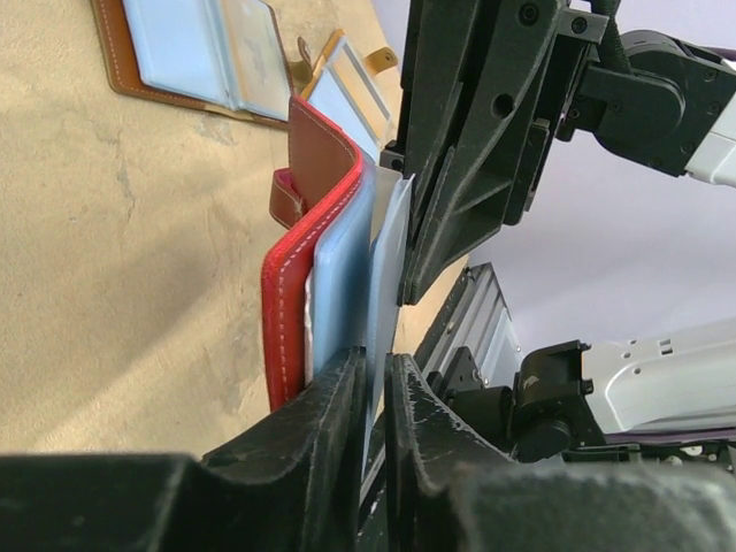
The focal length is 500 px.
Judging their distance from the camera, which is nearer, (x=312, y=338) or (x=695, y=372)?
(x=312, y=338)

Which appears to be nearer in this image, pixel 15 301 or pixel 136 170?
pixel 15 301

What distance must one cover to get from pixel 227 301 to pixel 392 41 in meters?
0.476

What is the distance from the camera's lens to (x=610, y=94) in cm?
24.3

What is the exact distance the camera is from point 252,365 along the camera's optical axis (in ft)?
0.996

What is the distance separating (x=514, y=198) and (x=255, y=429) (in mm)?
174

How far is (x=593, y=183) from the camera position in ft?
2.020

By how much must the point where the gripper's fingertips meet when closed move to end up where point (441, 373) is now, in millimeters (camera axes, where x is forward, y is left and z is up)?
(363, -74, -76)

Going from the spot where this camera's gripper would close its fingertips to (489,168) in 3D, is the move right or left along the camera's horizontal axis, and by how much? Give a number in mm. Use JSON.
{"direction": "right", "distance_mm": 50}

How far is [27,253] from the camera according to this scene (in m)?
0.214

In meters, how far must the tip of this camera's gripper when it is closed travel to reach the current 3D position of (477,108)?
0.102

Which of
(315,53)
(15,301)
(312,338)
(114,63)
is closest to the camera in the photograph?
(312,338)

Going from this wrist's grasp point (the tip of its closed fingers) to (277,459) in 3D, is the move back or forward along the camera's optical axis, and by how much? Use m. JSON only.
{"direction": "back", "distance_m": 0.077}

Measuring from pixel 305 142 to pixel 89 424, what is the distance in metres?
0.153

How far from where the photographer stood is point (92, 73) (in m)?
0.259

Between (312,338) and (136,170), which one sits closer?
(312,338)

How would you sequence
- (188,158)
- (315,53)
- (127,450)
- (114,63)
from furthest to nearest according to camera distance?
1. (315,53)
2. (188,158)
3. (114,63)
4. (127,450)

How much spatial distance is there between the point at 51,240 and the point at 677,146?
313 millimetres

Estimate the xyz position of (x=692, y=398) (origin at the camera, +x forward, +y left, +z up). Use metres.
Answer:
(0.353, -0.243, -0.092)

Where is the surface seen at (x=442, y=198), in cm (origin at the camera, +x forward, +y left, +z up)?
(18.1, -2.7, 2.9)

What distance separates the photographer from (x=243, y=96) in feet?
1.109

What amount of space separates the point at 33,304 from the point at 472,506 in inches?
9.10

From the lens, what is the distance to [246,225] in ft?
1.073

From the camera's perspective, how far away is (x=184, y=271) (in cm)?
27.8

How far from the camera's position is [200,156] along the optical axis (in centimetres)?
30.8

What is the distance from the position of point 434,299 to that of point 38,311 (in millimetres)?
395

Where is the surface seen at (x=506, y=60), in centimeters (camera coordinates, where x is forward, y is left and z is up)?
(18.0, -5.1, 8.0)
